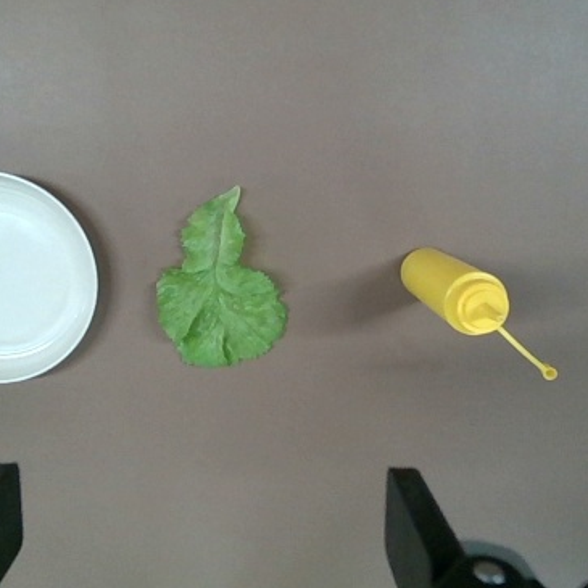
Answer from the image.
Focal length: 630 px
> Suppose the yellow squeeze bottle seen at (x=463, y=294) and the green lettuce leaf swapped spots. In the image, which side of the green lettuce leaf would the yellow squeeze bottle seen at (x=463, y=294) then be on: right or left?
left
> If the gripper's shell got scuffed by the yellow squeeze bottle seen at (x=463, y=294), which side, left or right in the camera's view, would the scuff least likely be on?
left
